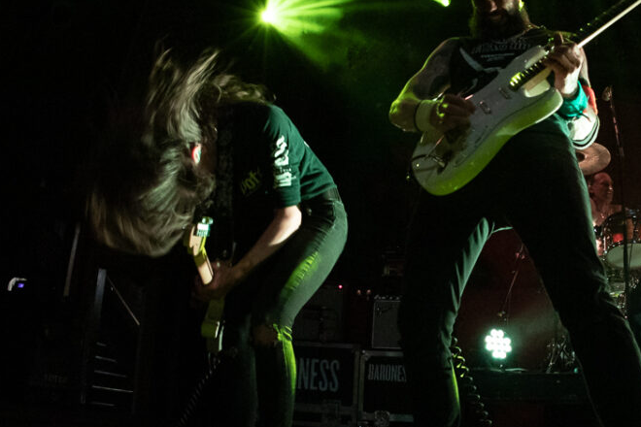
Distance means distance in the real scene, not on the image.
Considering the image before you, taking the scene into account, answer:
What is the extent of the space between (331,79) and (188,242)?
6244mm

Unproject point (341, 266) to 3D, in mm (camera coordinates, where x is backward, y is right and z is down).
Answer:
(-7937, 252, 609)

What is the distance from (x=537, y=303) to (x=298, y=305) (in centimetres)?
522

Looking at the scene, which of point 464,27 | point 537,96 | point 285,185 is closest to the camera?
point 537,96

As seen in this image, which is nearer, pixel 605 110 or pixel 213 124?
pixel 213 124

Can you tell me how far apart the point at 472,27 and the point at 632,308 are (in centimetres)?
281

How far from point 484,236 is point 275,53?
22.6 ft

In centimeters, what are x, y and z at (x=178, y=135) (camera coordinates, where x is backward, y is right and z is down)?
(-319, -63, -35)

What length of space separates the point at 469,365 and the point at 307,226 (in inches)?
110

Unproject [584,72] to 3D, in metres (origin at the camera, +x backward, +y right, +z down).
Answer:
(-2.39, 0.96, -0.52)

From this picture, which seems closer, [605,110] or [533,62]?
[533,62]

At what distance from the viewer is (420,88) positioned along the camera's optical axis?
2.63m

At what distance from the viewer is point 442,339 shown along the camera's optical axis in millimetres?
2352

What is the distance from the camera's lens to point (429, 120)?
241cm

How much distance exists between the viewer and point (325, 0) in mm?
8357

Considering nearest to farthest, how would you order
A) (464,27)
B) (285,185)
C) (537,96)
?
(537,96), (285,185), (464,27)

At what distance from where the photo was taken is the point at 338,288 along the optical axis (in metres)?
7.10

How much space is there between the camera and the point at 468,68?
253 centimetres

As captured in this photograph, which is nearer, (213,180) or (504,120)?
(504,120)

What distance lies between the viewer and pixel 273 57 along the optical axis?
8829mm

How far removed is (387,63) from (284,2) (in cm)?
153

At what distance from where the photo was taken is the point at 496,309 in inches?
296

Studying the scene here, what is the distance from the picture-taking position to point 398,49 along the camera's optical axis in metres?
8.79
